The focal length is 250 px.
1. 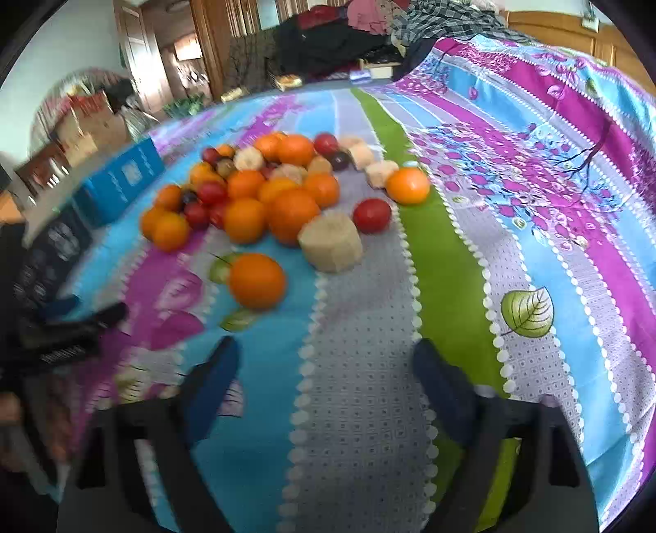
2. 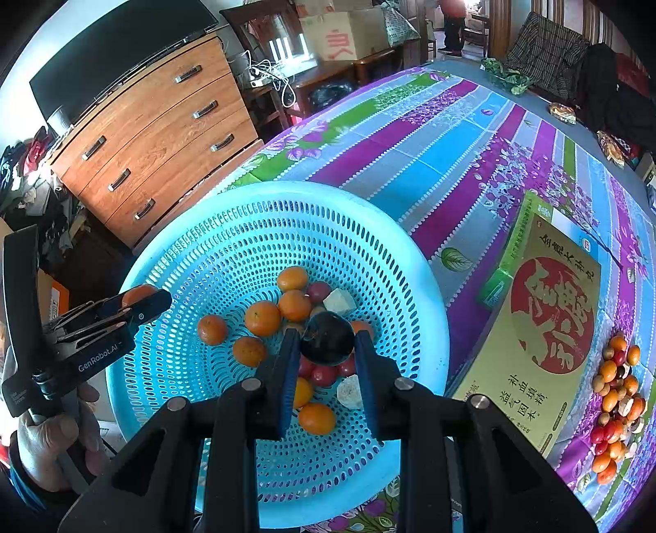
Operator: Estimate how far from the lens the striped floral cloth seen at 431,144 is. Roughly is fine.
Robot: 17 inches
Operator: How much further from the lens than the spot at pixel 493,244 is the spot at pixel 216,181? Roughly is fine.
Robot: 27 inches
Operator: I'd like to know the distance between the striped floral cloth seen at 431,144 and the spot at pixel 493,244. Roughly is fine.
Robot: 10 inches
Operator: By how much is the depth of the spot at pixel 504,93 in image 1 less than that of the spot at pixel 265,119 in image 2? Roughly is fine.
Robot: 29 inches
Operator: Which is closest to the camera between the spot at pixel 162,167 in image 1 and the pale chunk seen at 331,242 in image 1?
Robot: the pale chunk seen at 331,242 in image 1
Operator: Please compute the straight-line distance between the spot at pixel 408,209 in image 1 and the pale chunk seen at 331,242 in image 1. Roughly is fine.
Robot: 4 inches
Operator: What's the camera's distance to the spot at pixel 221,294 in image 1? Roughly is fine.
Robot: 6 inches
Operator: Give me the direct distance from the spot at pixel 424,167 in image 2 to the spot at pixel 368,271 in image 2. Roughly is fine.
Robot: 10 inches
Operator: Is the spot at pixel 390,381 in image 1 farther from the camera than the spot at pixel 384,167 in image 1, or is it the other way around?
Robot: the spot at pixel 384,167 in image 1
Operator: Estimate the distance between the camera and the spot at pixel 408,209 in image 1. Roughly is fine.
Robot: 8 inches
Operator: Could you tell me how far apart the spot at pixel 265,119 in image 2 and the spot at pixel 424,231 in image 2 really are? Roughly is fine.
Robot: 45 inches
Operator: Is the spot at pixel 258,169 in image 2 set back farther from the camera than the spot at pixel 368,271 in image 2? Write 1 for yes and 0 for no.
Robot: 1
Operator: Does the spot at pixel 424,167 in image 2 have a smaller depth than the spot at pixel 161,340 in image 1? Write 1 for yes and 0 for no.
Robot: 0
